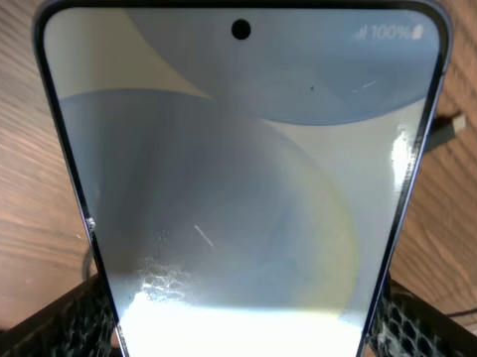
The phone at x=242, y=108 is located 6 cm from the end effector's fingertips.
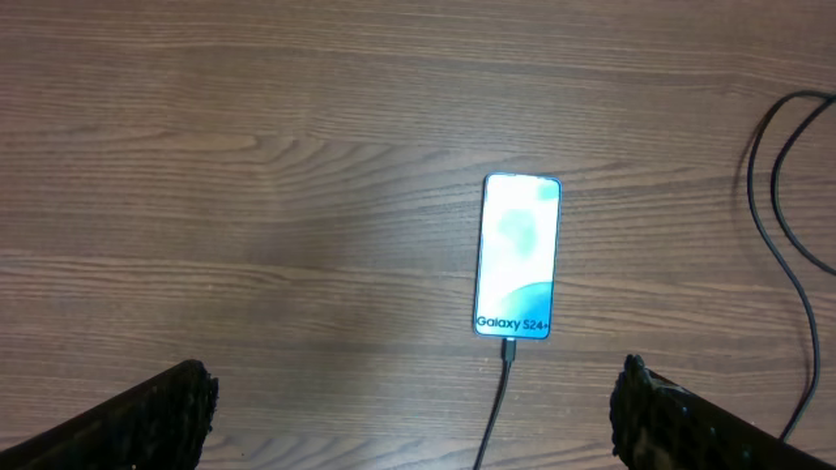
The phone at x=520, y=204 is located 34 cm from the end effector's fingertips.
